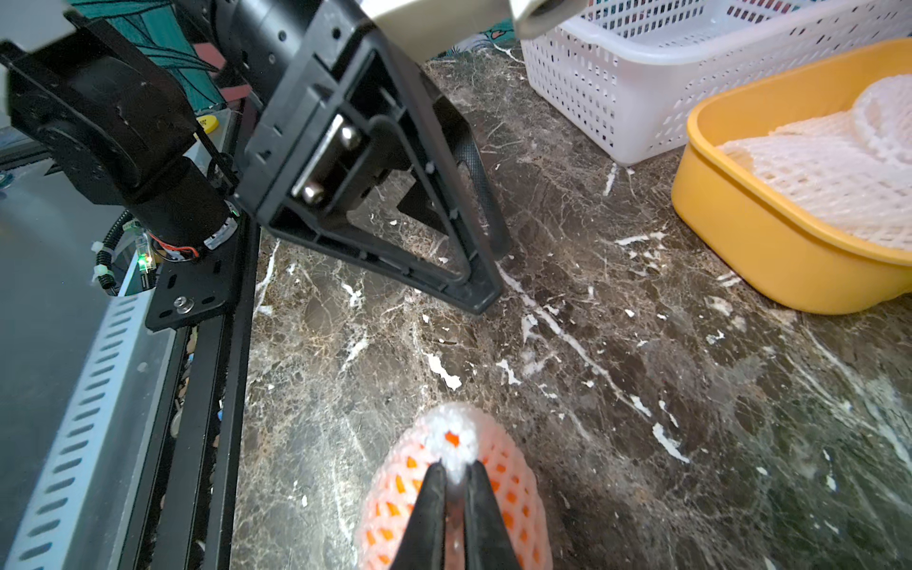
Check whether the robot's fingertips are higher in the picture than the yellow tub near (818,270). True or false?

False

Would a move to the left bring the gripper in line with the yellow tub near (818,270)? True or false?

False

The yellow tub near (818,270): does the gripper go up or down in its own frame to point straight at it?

Up

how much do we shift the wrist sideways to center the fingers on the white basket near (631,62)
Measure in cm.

Right: 12.3 centimetres

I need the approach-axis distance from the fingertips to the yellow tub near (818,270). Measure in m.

0.102 metres

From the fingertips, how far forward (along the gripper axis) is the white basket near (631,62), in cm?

20.5 centimetres

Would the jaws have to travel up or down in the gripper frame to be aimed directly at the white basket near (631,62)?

Up

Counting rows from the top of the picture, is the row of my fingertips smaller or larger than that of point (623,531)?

Smaller

